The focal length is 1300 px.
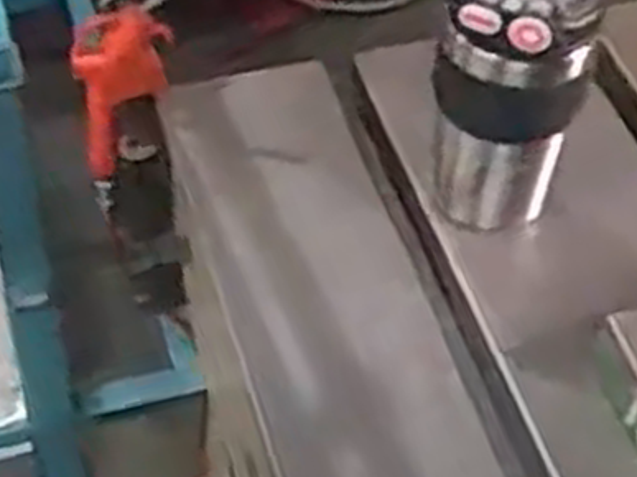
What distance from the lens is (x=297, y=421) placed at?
2.317 feet

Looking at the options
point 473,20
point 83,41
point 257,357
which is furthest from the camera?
point 83,41

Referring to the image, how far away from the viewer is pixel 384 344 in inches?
28.08

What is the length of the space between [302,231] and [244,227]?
3.5 centimetres

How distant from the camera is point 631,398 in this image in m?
0.696

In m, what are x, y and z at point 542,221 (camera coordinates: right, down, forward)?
(0.136, -0.011, 0.799)

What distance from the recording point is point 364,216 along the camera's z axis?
77.6cm

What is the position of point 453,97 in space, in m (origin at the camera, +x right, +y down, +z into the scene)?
(0.075, -0.079, 0.731)

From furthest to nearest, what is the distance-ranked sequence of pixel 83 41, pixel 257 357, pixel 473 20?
pixel 83 41
pixel 257 357
pixel 473 20

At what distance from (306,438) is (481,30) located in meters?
0.234

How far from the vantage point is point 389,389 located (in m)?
0.700

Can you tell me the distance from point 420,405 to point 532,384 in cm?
7.4

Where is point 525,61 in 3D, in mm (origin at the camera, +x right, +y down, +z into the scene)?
(109, -94, 695)

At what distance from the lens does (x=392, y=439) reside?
2.261 ft

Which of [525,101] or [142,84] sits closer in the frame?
[525,101]

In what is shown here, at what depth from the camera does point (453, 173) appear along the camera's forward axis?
0.772m

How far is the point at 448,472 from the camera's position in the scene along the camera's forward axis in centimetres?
67.5

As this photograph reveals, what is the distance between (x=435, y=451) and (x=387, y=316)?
8.3 centimetres

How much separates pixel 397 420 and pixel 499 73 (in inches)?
7.68

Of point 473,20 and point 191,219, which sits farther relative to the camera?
point 191,219

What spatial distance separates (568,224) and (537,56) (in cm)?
14.9

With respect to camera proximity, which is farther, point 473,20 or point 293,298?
point 293,298

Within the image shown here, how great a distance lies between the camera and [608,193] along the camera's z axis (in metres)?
0.793
